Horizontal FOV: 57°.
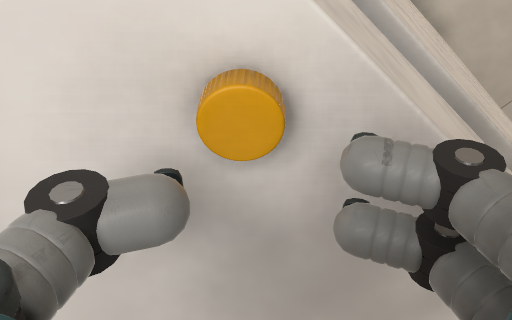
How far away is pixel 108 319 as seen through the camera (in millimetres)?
223

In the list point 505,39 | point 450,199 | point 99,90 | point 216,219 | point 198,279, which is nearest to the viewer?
point 450,199

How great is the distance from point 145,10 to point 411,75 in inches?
4.56

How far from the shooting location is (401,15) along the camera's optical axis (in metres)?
0.24

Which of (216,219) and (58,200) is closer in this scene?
(58,200)

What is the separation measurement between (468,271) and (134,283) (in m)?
0.14

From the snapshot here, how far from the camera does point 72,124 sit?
16.0 cm

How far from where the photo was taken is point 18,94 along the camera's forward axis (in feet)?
0.51

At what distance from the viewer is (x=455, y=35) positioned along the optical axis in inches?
40.31

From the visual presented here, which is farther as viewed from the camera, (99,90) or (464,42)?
(464,42)

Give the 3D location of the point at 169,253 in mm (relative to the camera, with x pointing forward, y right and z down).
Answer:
(196, -36, 39)

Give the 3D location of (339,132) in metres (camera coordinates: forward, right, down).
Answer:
(0.161, 0.028, -0.009)

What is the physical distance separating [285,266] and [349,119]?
7.5cm

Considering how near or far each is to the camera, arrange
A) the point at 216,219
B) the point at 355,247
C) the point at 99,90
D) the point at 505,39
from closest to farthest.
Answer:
the point at 355,247
the point at 99,90
the point at 216,219
the point at 505,39

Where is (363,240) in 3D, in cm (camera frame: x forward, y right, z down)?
(12.8, 2.9, 2.2)

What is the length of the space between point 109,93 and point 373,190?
9.0cm

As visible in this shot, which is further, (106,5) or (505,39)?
(505,39)

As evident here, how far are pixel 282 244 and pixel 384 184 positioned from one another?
8.6 centimetres

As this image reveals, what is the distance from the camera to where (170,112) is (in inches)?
6.18

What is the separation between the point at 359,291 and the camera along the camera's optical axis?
20.9 cm

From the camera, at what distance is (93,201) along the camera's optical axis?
0.378 ft

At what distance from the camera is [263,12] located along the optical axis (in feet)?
0.45

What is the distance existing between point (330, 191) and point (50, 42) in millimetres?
107
